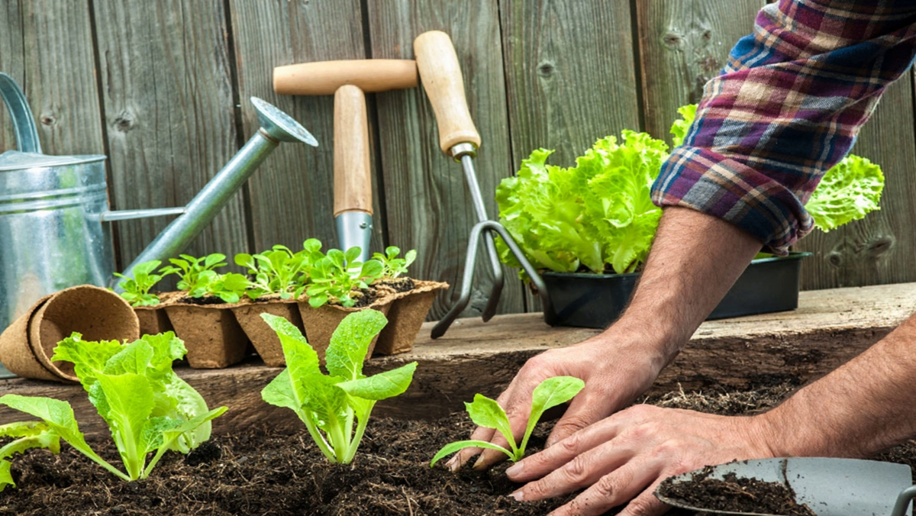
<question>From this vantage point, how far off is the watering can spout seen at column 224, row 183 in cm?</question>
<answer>It's 110.7 cm away.</answer>
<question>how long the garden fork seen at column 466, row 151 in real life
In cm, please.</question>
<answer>Roughly 26.1 cm.</answer>
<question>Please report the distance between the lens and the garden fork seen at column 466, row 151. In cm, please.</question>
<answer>About 113.0 cm.</answer>
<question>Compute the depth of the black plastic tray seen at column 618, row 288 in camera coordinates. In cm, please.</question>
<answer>Roughly 106.9 cm.</answer>
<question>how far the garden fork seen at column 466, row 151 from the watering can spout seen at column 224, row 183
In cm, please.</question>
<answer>Around 21.6 cm, point to point.</answer>
